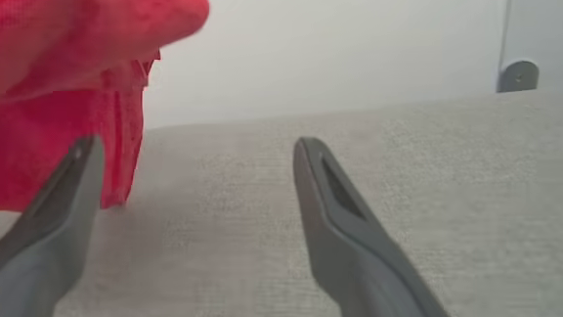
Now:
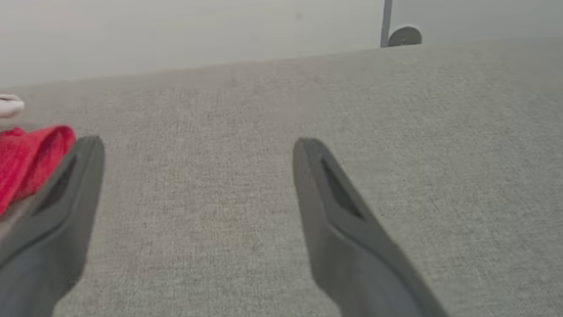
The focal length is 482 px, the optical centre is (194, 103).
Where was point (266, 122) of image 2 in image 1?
[408, 186]
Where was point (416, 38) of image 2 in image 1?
[532, 75]
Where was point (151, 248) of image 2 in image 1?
out of view
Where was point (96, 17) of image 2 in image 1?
[190, 58]
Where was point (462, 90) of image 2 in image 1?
out of view
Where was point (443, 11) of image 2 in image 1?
out of view
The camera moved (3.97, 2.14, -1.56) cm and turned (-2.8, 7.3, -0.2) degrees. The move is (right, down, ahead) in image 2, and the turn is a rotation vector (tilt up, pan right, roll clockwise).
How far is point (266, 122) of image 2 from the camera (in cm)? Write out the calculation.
Match in image 1: (408, 186)
Lens distortion: small
With the camera's turn undone = (408, 186) rotated by (2.8, -7.3, 0.2) degrees = (337, 159)
Parallax in x = 337 − 266 = 71 px
Pixels from centre = 337 − 194 = 143 px
Depth = (focal length × move right − pixels from centre × move ahead) ÷ parallax = (482 × 3.97 − 143 × (-1.56)) ÷ 71 = (1913.54 − (-223.08)) ÷ 71 = 2136.62 ÷ 71 = 30.1 cm
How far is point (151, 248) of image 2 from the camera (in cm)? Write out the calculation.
Match in image 1: out of view, so can't triangulate
Estimated depth ≈ 21.8 cm
